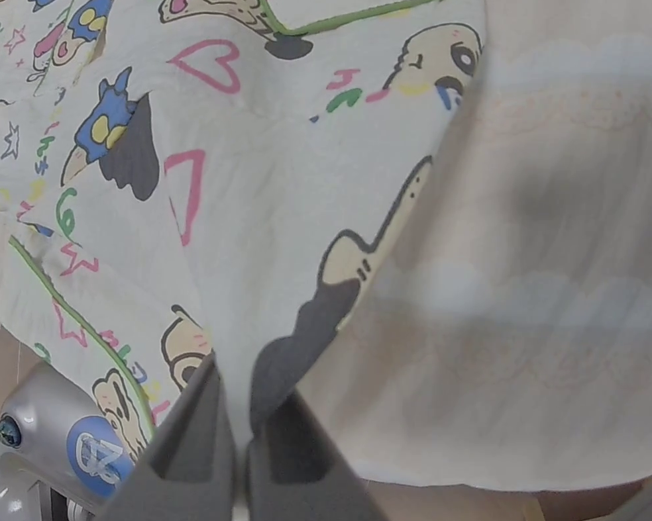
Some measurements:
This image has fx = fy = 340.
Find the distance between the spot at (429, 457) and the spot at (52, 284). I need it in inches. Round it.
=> 6 inches
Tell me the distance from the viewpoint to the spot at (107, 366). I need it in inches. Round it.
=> Depth: 5 inches.
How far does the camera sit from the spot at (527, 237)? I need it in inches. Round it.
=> 4 inches.
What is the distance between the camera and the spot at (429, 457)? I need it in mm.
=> I'd estimate 115 millimeters.
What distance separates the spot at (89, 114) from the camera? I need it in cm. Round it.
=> I'd estimate 10 centimeters.
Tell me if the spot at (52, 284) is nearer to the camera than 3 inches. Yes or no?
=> No
